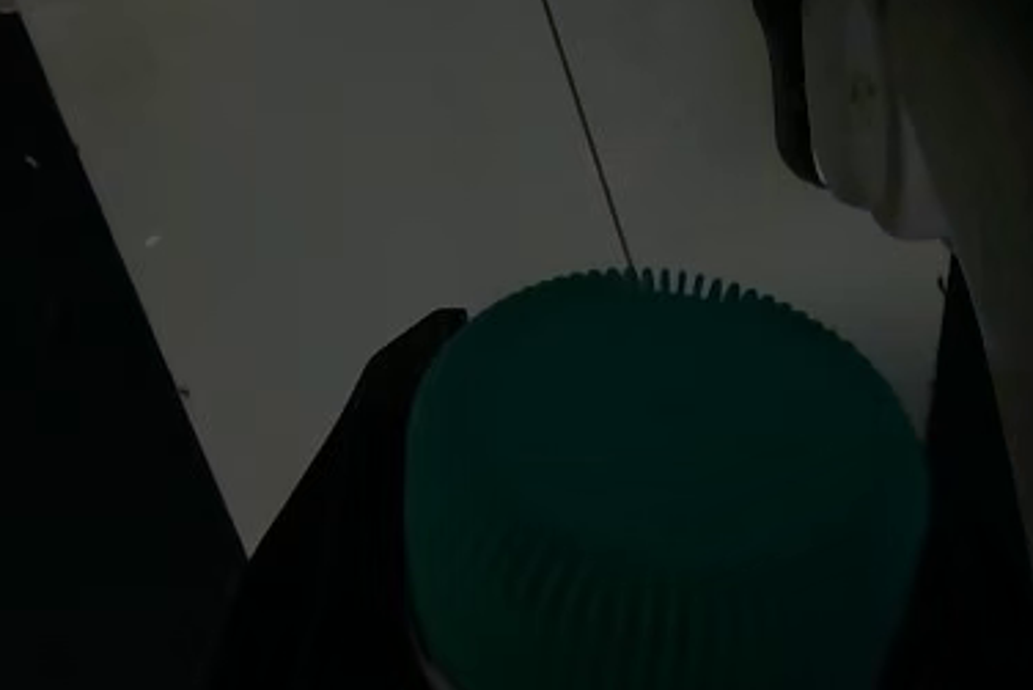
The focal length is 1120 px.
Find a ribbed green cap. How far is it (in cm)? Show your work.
Location: (668, 490)
Endpoints: (407, 534), (921, 534)
Size in pixels = 921 - 407 = 514 px
Physical size ≈ 3.2 cm
Depth = focal length * physical size / size in pixels = 1120 * 3.2 / 514 = 7.0 cm
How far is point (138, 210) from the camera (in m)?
0.680
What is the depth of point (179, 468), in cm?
72.9
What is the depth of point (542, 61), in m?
0.633
